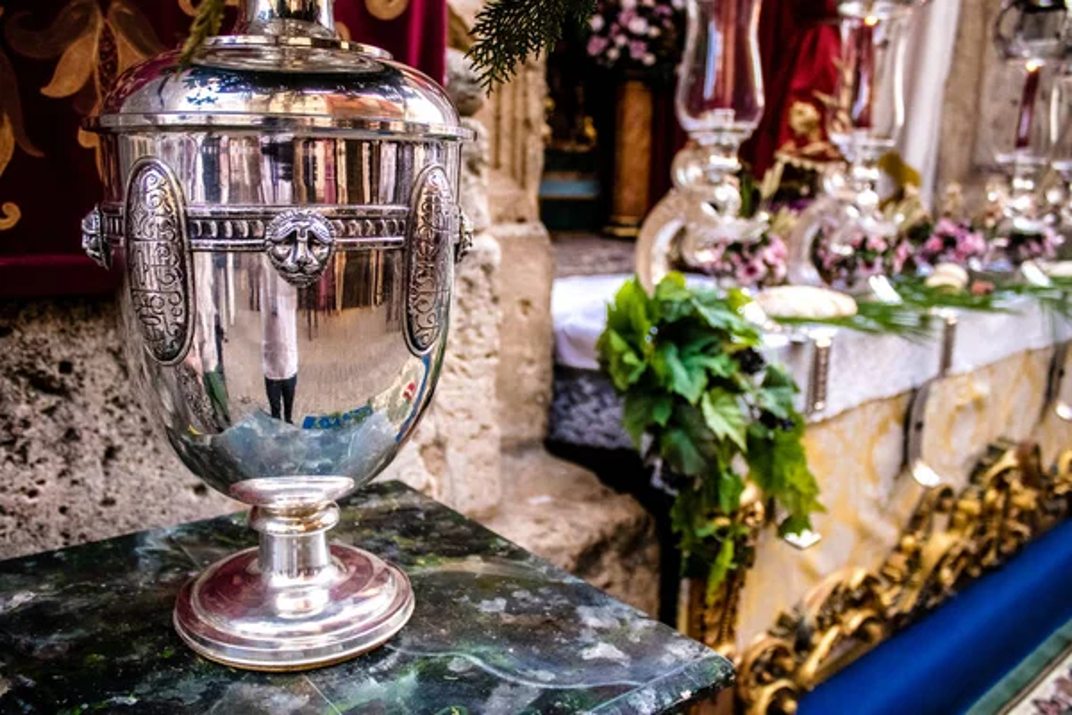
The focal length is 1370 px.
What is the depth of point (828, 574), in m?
2.13
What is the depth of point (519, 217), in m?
2.11
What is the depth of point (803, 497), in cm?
186.2
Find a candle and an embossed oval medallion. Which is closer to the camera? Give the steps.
Candle: pixel (1028, 104), depth ≈ 275.2 cm
Embossed oval medallion: pixel (159, 261), depth ≈ 115.9 cm
Compare the depths: 115.9 < 275.2
Answer: embossed oval medallion
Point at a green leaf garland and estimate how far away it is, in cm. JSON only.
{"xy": [708, 413], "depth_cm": 177.2}
